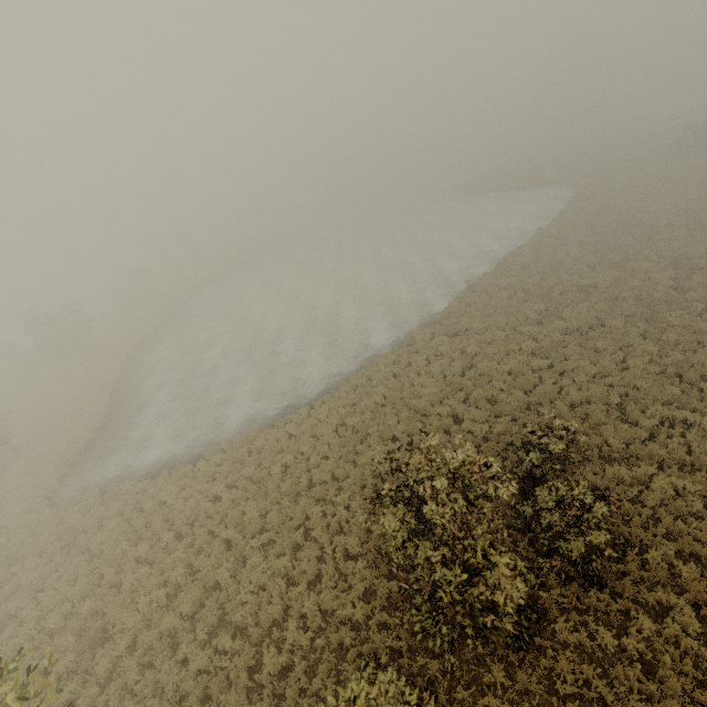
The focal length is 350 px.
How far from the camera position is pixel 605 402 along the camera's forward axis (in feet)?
44.6

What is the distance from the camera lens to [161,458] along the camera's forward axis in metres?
18.7

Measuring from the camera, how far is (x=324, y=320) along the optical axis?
28562mm

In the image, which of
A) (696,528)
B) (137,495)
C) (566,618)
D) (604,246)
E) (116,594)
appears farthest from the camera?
(604,246)

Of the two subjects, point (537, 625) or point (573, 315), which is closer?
point (537, 625)

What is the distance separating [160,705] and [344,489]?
736 centimetres

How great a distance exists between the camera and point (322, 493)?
1344cm

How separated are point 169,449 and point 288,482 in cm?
917

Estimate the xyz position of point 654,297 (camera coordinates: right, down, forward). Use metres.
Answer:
(15.42, -2.86, 18.11)

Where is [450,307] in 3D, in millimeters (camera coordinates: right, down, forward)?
(6272, -2975, 22938)

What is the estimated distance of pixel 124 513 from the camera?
50.5ft

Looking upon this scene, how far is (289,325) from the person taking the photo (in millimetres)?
29688

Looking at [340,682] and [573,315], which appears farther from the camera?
[573,315]

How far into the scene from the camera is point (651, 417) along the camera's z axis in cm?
1252

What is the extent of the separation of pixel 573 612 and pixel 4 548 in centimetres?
2200

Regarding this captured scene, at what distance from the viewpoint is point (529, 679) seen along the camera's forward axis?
7.61 meters

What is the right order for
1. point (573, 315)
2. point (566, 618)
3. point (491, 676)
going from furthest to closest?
point (573, 315) → point (566, 618) → point (491, 676)

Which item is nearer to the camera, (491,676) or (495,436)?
(491,676)
